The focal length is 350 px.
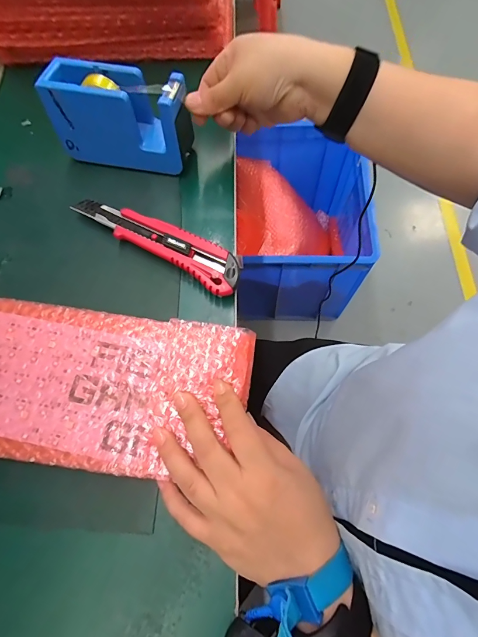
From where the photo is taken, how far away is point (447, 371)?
192 millimetres

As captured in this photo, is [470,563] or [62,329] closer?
[470,563]

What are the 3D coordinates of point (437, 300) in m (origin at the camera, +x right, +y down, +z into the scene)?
(0.623, -0.058, 1.099)

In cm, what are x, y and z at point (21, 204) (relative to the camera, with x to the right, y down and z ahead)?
(-22.4, -11.8, 36.1)

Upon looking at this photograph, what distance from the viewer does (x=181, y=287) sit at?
0.33 meters

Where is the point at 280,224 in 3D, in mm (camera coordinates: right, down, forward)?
(115, -258, 962)

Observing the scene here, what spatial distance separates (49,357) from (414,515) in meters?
0.27

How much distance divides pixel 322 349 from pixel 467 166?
11.64 inches

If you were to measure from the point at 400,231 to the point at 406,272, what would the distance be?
14.0cm

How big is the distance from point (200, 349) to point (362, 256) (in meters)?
0.59

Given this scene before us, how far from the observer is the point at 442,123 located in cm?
28.6

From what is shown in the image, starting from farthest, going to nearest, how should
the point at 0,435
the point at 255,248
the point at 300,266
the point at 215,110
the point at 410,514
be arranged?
the point at 255,248
the point at 300,266
the point at 215,110
the point at 0,435
the point at 410,514

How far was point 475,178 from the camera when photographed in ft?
1.00

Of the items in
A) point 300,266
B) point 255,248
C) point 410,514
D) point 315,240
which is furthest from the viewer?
point 315,240

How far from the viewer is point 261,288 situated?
2.992 ft

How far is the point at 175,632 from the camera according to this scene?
9.19 inches

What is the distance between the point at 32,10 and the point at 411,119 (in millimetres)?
420

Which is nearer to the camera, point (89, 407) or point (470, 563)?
point (470, 563)

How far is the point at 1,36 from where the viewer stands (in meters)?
0.41

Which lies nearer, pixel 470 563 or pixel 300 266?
pixel 470 563

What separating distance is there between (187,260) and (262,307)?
2.346ft

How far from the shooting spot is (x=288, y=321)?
1.08 m

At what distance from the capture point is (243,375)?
278 mm
